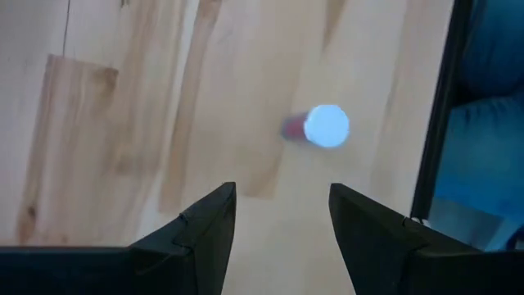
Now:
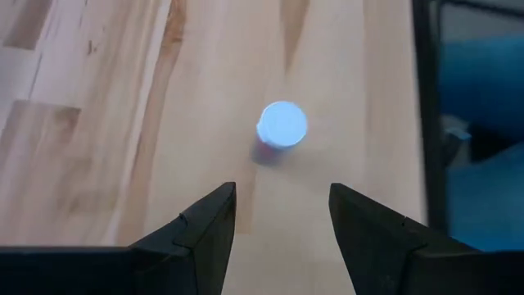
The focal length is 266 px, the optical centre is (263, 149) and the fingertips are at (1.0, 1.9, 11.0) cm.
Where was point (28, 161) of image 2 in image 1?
[72, 121]
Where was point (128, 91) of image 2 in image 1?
[165, 54]
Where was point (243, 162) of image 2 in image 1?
[272, 137]
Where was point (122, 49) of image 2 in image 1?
[158, 4]
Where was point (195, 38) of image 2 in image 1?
out of view
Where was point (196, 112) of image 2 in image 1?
[232, 84]
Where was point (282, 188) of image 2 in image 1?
[303, 164]
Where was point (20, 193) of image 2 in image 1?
[69, 153]
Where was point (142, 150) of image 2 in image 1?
[180, 118]
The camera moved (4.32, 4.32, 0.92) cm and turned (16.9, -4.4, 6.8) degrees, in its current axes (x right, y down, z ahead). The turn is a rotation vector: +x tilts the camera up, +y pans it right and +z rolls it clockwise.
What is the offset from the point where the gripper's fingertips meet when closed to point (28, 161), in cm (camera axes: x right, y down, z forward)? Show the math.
Match in image 1: (72, 121)
Lens distortion: small
With the camera's turn undone = (72, 121) rotated by (-16.9, 4.4, -6.8) degrees = (100, 221)
Disparity in x = 100 - 28 = 72 px
Pixels from centre = 100 - 263 = -163 px
Depth = (focal length · move right - pixels from centre · move ahead) / disparity = (266 · 4.32 - (-163) · 0.92) / 72 = (1149.12 - (-149.96)) / 72 = 1299.08 / 72 = 18.0 cm
Right of the camera ≈ -16.1 cm
Down from the camera ≈ 0.8 cm
From the fingertips = (right, down, depth) - fingertips = (-16.1, 0.8, 18.0) - (1.0, 1.9, 11.0) = (-17.1, -1.1, 7.0) cm
Between the fingers? no
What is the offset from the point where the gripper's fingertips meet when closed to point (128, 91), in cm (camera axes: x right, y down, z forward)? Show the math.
Match in image 1: (165, 54)
Lens distortion: small
With the camera's turn undone = (165, 54) rotated by (-16.9, 4.4, -6.8) degrees = (187, 147)
Disparity in x = 187 - 128 = 59 px
Pixels from centre = 187 - 263 = -76 px
Depth = (focal length · move right - pixels from centre · move ahead) / disparity = (266 · 4.32 - (-76) · 0.92) / 59 = (1149.12 - (-69.92)) / 59 = 1219.04 / 59 = 20.7 cm
Right of the camera = (x - centre x) · depth / focal length = (128 - 263) · 20.7 / 266 = -10.5 cm
Down from the camera = (y - centre y) · depth / focal length = (91 - 149) · 20.7 / 266 = -4.5 cm
From the fingertips = (right, down, depth) - fingertips = (-10.5, -4.5, 20.7) - (1.0, 1.9, 11.0) = (-11.5, -6.4, 9.7) cm
Between the fingers? no
